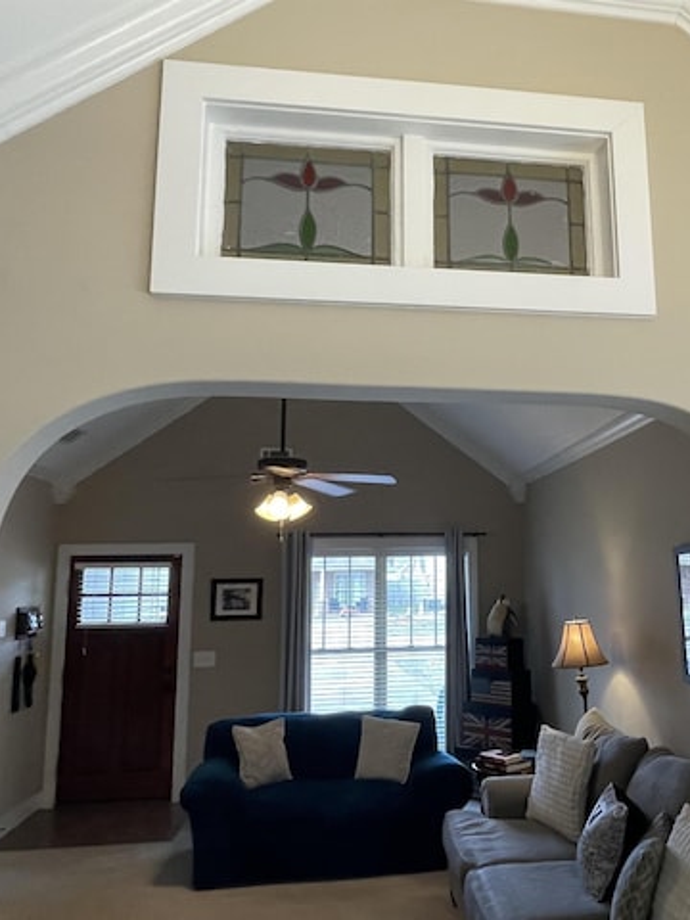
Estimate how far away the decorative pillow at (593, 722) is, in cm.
458.6
